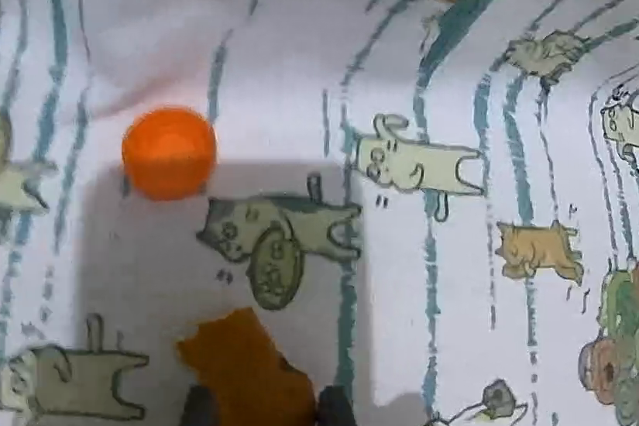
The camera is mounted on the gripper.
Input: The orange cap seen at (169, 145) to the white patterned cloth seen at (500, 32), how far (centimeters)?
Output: About 12.1 centimeters, straight-line.
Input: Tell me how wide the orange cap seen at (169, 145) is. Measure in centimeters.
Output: Around 3.0 centimeters, I'd say.
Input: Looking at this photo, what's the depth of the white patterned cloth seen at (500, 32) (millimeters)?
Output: Maybe 135 millimeters.
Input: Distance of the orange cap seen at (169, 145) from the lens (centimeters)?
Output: Maybe 14.4 centimeters.
